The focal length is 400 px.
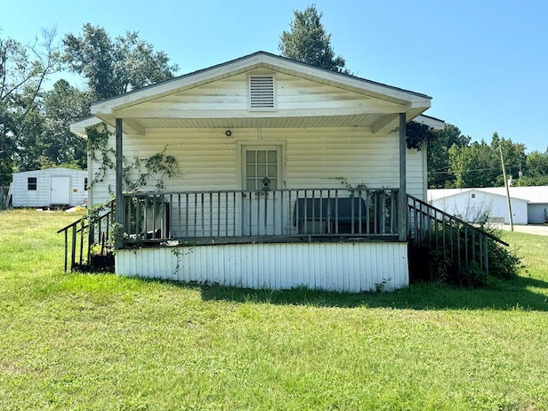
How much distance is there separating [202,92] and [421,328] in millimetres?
4624

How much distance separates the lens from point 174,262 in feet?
21.5

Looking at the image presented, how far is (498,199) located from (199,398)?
41276 millimetres

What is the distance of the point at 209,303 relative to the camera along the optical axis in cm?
529

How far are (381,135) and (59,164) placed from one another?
1641 inches

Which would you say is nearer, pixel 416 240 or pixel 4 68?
pixel 416 240

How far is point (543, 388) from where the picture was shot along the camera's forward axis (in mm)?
2977

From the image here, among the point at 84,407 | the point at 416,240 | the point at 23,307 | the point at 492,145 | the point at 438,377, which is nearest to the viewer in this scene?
the point at 84,407

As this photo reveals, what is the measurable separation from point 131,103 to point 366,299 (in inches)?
185

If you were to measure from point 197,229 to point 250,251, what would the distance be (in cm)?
234

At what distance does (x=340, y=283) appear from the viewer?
6.47 m

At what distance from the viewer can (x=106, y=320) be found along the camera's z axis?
4.57 metres

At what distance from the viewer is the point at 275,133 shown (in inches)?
334

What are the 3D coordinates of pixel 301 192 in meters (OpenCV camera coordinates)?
(0.56, -0.27, 8.22)

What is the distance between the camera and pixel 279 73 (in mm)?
6392

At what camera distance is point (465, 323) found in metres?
4.63

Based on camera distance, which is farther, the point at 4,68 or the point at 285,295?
the point at 4,68

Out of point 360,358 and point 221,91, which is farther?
point 221,91

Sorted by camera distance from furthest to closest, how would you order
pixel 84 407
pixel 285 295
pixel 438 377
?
1. pixel 285 295
2. pixel 438 377
3. pixel 84 407

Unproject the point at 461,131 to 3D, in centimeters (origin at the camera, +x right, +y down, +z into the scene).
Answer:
(3138, -1246, 6704)

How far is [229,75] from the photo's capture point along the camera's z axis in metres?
6.32

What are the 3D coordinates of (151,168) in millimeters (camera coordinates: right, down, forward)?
(-2607, -787, 8461)

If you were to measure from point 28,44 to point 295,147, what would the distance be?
1391 inches
